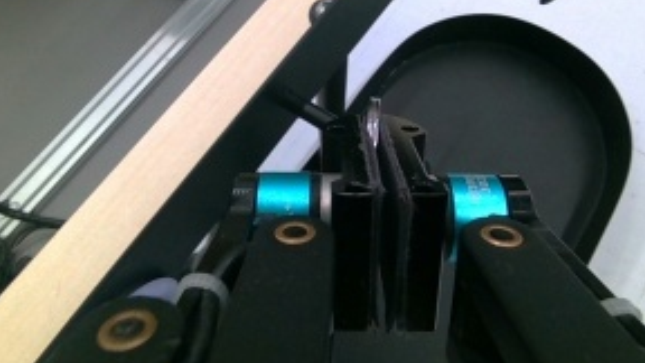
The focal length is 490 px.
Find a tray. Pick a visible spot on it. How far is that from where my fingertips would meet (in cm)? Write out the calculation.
Where the fingertips would meet: at (364, 164), depth ≈ 11.4 cm
Tray: at (574, 99), depth ≈ 31.6 cm
Forward = object depth − fingertip depth = 31.6 − 11.4 = 20.2 cm
Right of the fingertips ≈ 15.5 cm
Down from the fingertips ≈ -2.9 cm
Distance = √(forward² + right² + down²) = √(20.2² + 15.5² + (-2.9)²) = 25.6 cm
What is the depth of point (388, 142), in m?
0.10
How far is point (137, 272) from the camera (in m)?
0.10
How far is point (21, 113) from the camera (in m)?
1.11
